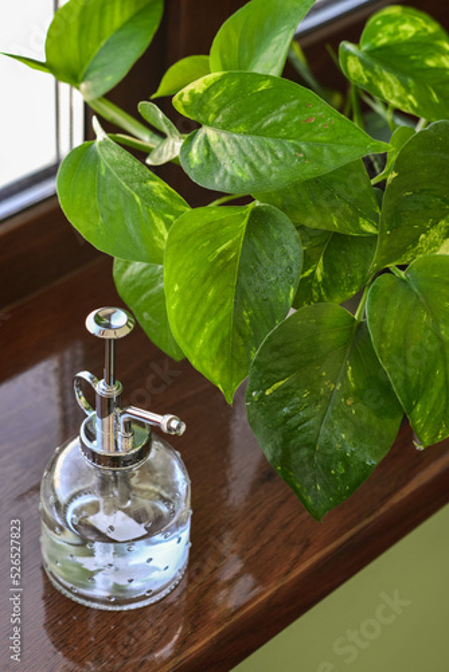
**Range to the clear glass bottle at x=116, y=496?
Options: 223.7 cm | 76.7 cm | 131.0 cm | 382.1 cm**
76.7 cm

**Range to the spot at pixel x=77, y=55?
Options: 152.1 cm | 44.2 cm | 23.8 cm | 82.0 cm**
82.0 cm

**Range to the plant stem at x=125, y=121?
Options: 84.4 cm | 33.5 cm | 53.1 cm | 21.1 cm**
84.4 cm

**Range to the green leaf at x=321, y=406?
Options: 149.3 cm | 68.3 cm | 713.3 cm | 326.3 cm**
68.3 cm

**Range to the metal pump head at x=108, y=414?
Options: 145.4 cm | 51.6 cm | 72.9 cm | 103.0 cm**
72.9 cm

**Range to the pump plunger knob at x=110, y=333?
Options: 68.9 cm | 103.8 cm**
68.9 cm

